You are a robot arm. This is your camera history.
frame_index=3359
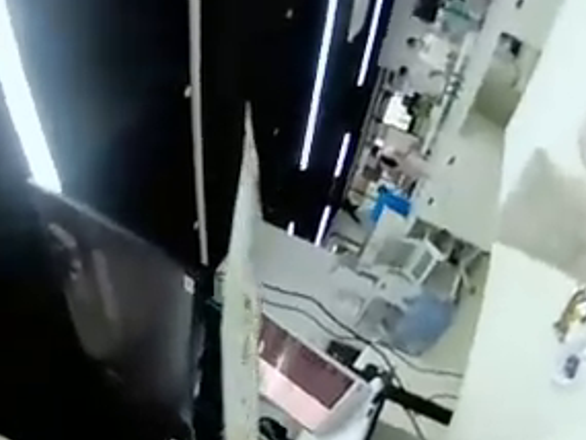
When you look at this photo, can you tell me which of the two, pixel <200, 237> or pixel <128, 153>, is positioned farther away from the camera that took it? pixel <200, 237>
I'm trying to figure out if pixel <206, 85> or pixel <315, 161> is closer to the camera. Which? pixel <206, 85>
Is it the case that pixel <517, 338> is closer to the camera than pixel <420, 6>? yes
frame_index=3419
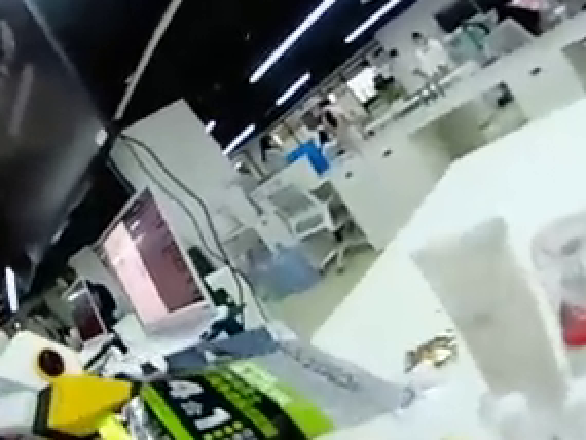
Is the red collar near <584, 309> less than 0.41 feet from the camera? no
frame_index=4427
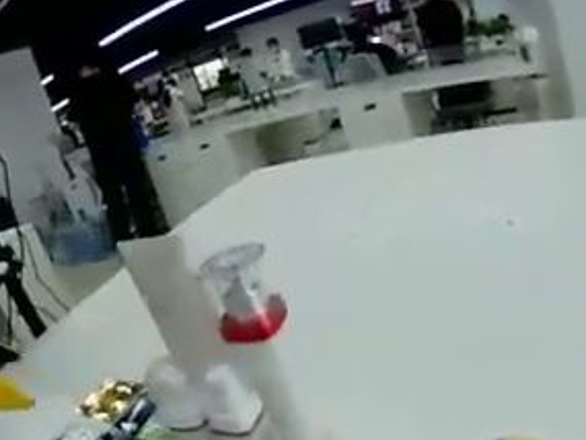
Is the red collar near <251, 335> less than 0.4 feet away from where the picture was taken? no
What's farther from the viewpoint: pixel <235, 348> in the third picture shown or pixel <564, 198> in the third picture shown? pixel <564, 198> in the third picture shown
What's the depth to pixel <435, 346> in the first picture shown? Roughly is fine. 11 feet
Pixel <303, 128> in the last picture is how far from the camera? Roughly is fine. 13 feet
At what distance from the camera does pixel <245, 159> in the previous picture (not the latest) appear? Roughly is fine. 17 feet
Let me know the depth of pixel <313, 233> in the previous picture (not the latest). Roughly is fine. 12 feet
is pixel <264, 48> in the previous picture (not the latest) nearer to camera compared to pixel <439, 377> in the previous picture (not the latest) no
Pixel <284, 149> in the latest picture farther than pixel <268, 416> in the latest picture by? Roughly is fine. 11 feet
